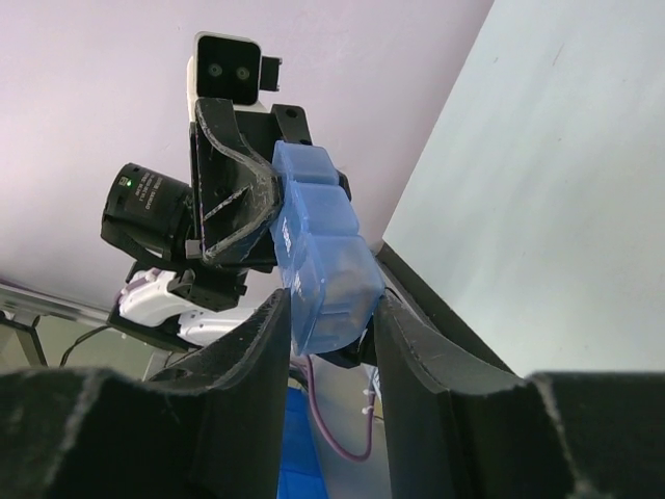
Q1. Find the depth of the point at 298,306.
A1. 13.7cm

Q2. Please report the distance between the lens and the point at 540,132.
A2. 44.8cm

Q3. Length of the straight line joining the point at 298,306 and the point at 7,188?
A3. 76.1cm

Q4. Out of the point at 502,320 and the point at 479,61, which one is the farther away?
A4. the point at 479,61

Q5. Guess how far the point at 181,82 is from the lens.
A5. 65.9cm

